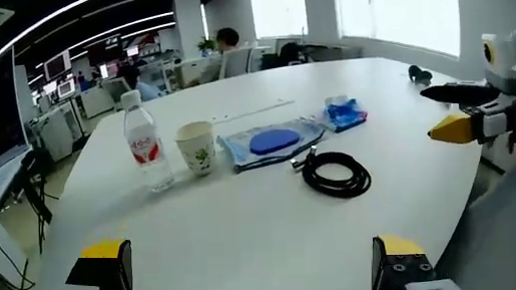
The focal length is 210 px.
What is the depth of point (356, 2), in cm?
195.9
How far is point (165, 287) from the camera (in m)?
0.196
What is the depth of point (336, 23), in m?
2.375
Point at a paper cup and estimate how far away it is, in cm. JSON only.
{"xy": [194, 139], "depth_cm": 33.6}
